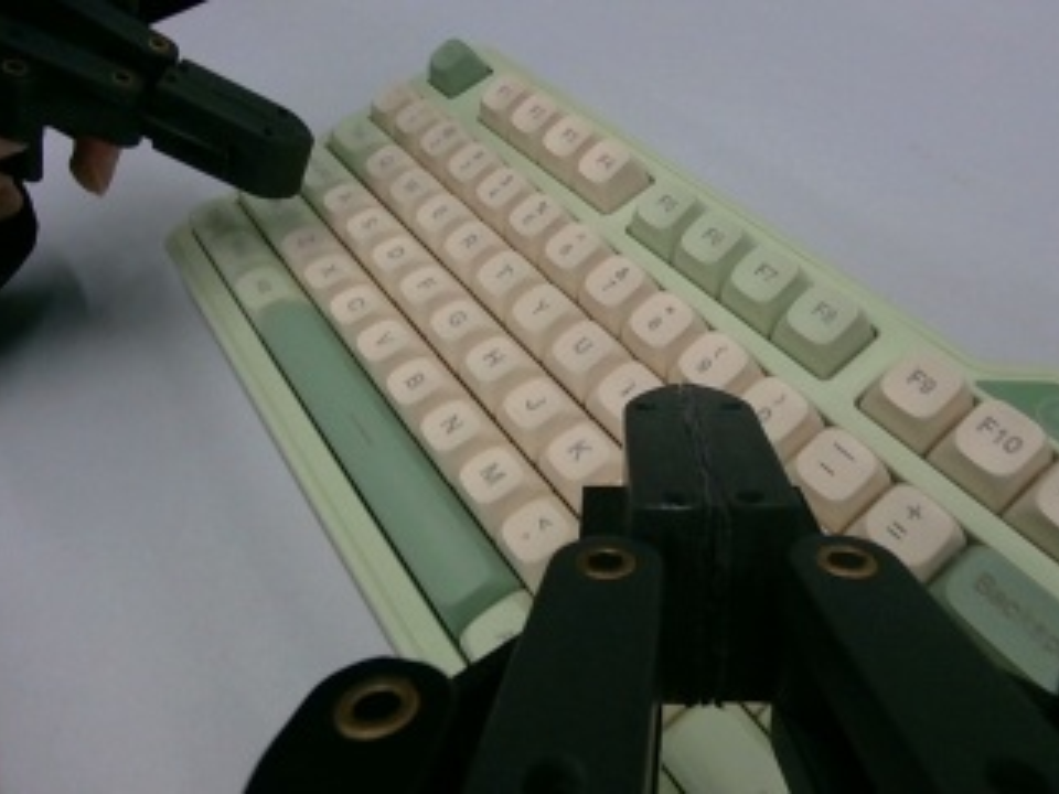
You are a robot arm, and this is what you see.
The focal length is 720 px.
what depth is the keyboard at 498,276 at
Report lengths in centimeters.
about 20.5cm

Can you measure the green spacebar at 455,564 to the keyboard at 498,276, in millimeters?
about 85mm

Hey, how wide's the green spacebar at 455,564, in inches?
about 0.6in

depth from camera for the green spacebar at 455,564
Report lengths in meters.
about 0.159m

